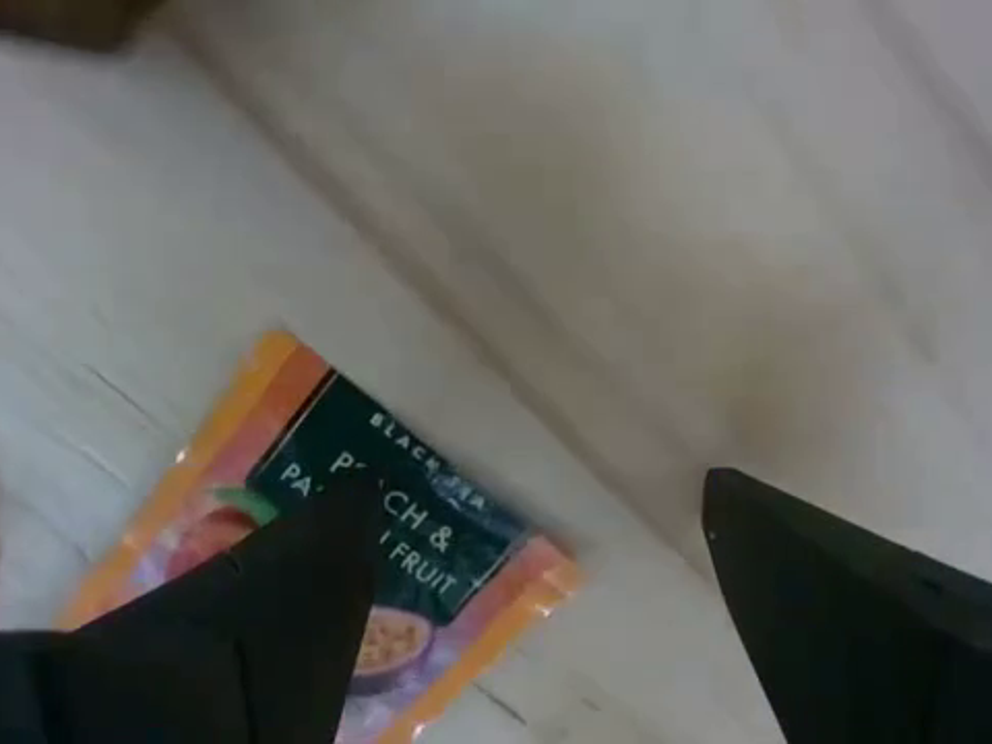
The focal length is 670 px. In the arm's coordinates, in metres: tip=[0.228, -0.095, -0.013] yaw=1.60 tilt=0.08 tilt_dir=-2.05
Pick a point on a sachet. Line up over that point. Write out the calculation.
Sachet: pixel (416, 532)
Going straight down, the gripper lands at: (543, 475)
Offset right in the picture ≈ -0.022 m
Offset up in the picture ≈ -0.009 m
Picture right, in the arm's axes = (cos(yaw), sin(yaw)) = (cos(1.60), sin(1.60)) = (-0.029, 1.000)
Picture up, in the arm's axes = (-sin(yaw), cos(yaw)) = (-1.000, -0.029)
Move = offset right × picture right + offset up × picture up = -0.022 × (-0.029, 1.000) + (-0.009) × (-1.000, -0.029) = (0.010, -0.022) m
Target = tip + move = (0.228, -0.095) + (0.010, -0.022) = (0.238, -0.117) m
Length of the move = √(0.010² + (-0.022)²) = 0.024 m
Lined up before moving (within 0.02 m)? 0.024 ≥ 0.02, so no
